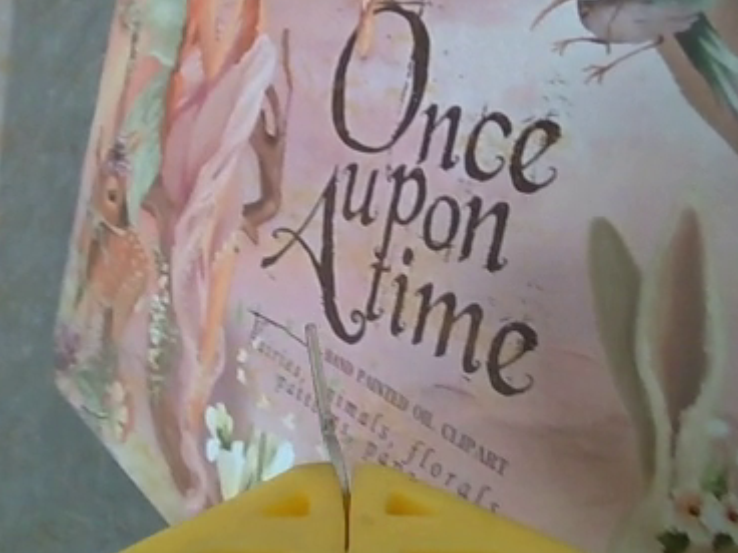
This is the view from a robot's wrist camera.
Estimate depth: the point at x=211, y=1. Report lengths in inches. 7.2 inches
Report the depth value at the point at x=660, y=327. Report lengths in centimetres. 9.6 centimetres
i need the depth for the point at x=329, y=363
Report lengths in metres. 0.145 metres
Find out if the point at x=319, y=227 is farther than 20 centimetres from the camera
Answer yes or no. No
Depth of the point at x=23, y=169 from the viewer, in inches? 22.9 inches
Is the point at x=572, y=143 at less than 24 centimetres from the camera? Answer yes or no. Yes
